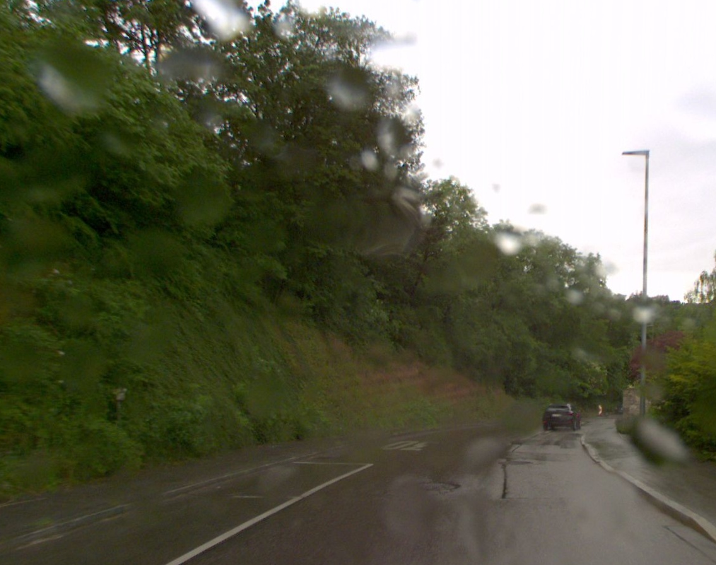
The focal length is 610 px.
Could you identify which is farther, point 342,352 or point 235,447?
point 342,352

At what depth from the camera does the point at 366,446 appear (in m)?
18.0

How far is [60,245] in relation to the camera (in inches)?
525

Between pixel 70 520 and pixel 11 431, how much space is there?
298 centimetres

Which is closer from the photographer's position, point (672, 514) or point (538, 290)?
point (672, 514)

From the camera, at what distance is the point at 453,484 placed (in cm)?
992

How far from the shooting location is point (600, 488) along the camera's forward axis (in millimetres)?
8742

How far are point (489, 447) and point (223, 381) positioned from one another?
25.5 feet

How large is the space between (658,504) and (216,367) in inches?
468

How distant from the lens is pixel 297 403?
20173mm

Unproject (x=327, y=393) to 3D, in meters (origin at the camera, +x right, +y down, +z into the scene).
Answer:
(-0.99, 4.01, 22.69)

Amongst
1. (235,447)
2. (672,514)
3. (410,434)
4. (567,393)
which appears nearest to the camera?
(672,514)

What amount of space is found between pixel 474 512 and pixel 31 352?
703 cm

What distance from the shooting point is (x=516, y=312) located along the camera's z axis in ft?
179

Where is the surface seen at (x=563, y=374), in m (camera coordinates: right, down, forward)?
(21.15, 8.98, 59.55)

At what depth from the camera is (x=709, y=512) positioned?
6042 mm

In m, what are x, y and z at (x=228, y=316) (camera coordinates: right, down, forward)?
(-3.44, 1.03, 18.06)

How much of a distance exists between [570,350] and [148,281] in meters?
56.1

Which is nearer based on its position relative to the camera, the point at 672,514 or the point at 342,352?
the point at 672,514

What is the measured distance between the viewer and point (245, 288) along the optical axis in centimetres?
2086

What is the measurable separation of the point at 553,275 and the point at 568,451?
4739 centimetres

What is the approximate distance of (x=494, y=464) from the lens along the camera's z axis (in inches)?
498

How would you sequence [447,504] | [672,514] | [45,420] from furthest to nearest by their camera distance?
[45,420]
[447,504]
[672,514]
